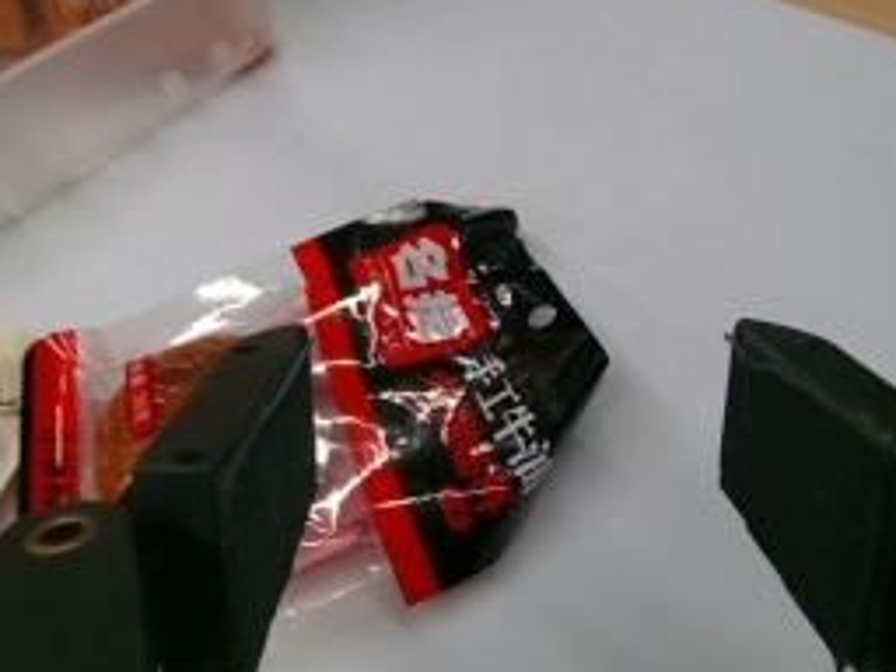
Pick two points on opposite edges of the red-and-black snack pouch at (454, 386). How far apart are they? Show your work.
Physical span ≈ 6.6 cm
Edge pixels: (347, 426), (593, 336)
Apparent span = √((593 - 347)² + (426 - 336)²) = 262 px
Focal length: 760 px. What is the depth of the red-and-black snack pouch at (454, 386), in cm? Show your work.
Depth = focal length · physical span / apparent span = 760 · 6.6 / 262 = 19.1 cm
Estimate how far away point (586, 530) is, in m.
0.19
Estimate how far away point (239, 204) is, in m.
0.27
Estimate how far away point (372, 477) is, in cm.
18.2
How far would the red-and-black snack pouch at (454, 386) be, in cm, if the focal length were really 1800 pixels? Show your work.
Depth = focal length · physical span / apparent span = 1800 · 6.6 / 262 = 45.3 cm
